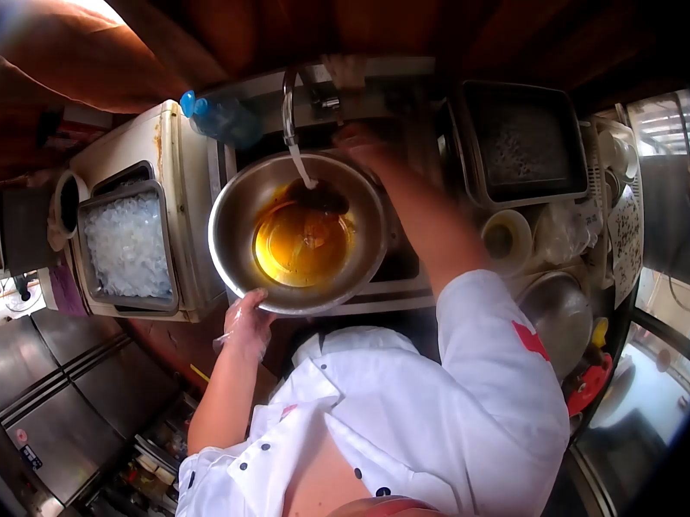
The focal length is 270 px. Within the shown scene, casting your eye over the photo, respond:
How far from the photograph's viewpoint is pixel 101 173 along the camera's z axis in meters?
0.471

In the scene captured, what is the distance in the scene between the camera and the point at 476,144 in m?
0.451

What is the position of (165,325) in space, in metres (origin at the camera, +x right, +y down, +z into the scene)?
(-1.353, 0.533, 1.634)

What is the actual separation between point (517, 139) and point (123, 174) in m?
0.985

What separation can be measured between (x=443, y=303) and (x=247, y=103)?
0.581m

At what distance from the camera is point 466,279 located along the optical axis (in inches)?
11.36

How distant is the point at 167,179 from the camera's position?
51.5 centimetres

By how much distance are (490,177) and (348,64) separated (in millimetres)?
385

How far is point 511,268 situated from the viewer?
1.905 ft

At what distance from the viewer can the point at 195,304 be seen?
58.6cm

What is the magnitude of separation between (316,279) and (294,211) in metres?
0.195

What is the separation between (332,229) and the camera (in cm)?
68.6

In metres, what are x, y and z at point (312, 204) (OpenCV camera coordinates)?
(-0.086, -0.145, 0.700)

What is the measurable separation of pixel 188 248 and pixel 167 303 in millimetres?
157

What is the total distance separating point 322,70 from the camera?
0.462 metres

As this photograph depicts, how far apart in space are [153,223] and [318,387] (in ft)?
1.558

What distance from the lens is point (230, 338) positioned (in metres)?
0.408

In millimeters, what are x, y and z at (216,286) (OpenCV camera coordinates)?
(-364, 83, 689)
